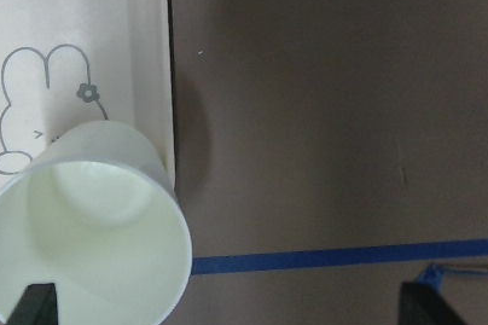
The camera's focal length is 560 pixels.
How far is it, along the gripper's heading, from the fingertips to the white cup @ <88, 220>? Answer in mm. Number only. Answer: 124
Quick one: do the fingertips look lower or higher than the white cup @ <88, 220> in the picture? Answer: lower
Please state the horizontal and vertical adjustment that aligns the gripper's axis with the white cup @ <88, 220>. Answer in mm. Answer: left 65 / down 22
